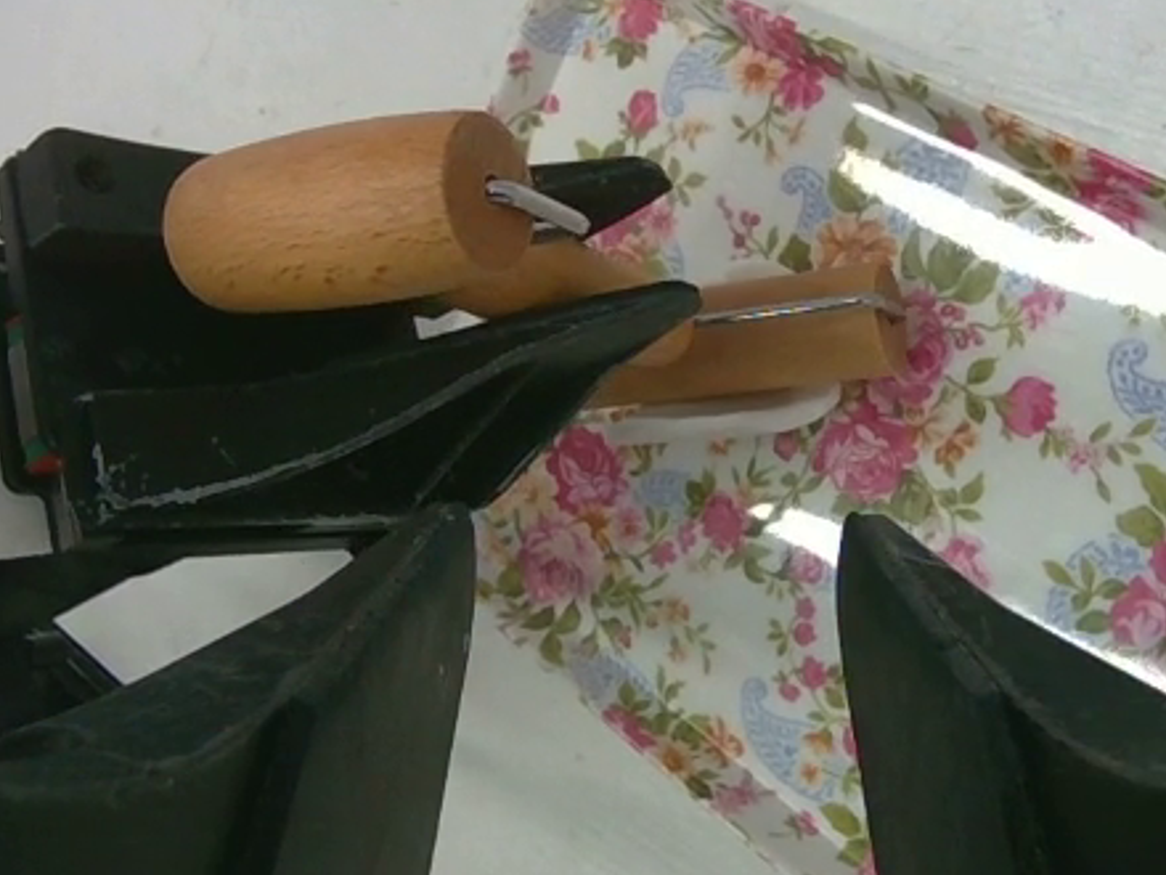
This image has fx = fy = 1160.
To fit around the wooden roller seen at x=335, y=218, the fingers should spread 1.2 inches.
